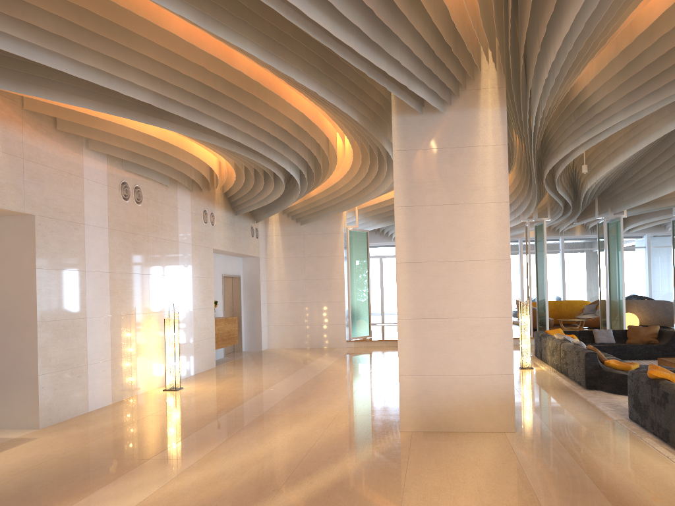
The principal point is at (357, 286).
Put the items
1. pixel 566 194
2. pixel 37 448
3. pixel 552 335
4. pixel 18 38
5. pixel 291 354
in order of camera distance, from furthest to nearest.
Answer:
pixel 291 354 → pixel 566 194 → pixel 552 335 → pixel 37 448 → pixel 18 38

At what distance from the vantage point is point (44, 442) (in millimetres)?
6422

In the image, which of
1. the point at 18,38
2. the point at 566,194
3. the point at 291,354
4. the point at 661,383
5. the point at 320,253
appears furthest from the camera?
the point at 320,253

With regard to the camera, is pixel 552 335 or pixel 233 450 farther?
pixel 552 335

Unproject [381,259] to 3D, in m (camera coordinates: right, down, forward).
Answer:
(0.99, -1.12, 23.83)

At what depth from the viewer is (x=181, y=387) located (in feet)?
32.5

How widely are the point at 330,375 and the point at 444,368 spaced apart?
494cm

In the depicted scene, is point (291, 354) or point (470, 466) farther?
point (291, 354)

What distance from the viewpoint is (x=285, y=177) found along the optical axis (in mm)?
10261

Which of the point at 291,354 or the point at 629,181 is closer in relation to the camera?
the point at 629,181

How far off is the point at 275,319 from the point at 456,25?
1246 centimetres

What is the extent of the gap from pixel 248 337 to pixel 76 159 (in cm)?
894

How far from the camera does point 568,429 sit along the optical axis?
6381 millimetres

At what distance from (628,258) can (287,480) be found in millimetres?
21070

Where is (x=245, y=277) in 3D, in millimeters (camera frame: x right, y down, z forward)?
(-3133, -271, 16325)

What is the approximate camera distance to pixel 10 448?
6.20m

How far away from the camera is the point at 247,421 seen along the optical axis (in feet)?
23.6

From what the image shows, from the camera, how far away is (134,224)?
945 cm

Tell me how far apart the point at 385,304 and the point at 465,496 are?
19.4m

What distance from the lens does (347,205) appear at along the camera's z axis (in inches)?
544

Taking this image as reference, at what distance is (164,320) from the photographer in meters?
9.75

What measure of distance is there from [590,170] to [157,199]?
7.82 meters

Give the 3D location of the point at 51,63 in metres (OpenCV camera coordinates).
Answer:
(-2.55, -1.86, 4.86)
